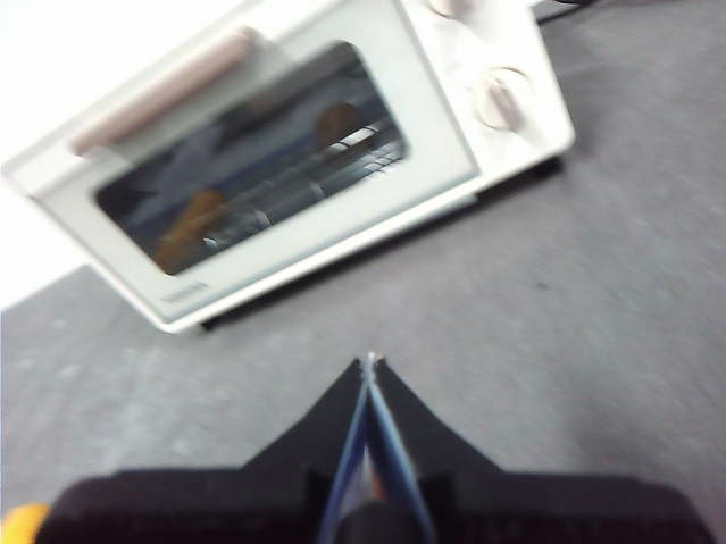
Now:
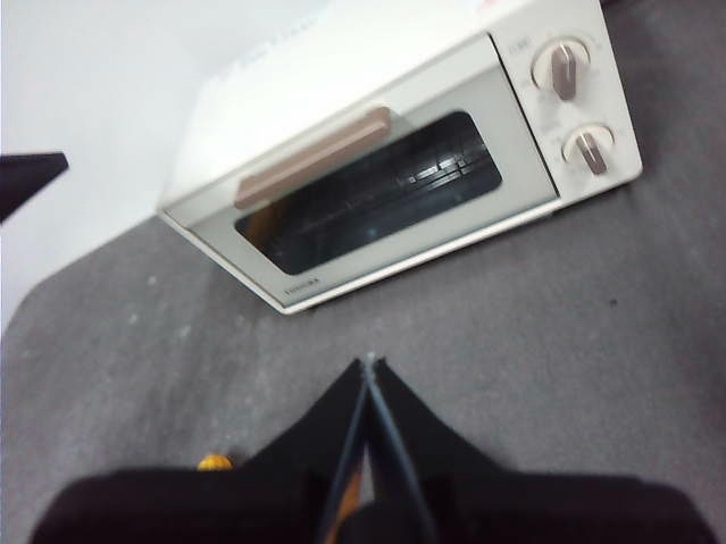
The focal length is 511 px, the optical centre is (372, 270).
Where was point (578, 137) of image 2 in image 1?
[491, 88]
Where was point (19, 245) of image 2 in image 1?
out of view
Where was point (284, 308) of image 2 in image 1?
[168, 323]
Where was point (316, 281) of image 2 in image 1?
[204, 286]
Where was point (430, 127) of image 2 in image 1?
[313, 67]
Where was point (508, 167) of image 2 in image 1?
[416, 129]
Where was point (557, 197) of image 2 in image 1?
[477, 172]
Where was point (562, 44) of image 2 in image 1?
out of view
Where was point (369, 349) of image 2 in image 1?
[256, 368]
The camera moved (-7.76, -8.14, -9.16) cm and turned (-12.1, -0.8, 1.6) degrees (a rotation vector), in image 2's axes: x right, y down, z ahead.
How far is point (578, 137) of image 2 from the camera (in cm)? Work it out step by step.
Match in image 1: (491, 88)
Lens distortion: small
Without the rotation = (491, 88) rotated by (12.1, 0.8, -1.6) degrees = (505, -51)
Shift in y = -51 − 137 = -188 px
Pixels from centre = -51 − 270 = -321 px
Depth = (focal length × move down − pixels from centre × move ahead) / shift = (511 × (-8.14) − (-321) × (-9.16)) / (-188) = (-4159.54 − 2940.36) / (-188) = -7099.9 / (-188) = 37.8 cm
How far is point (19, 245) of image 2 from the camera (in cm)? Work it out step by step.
Match in image 1: out of view, so can't triangulate
Estimated depth ≈ 95.7 cm
